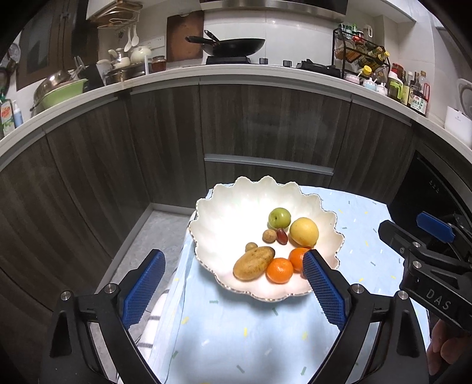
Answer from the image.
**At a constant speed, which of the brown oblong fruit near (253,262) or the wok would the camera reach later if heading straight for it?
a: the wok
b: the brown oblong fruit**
a

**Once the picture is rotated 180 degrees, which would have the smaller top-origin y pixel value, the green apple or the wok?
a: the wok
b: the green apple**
b

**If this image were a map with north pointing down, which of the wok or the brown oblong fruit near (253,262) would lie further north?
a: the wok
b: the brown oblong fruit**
b

